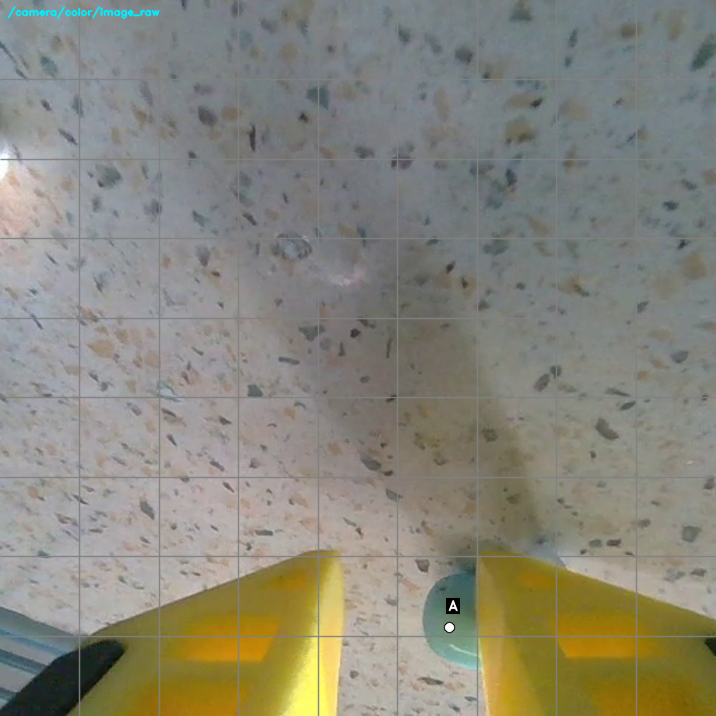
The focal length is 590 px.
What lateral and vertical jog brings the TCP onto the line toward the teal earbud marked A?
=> Right 7 mm and down 13 mm.
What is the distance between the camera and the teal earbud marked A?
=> Approximately 100 mm.
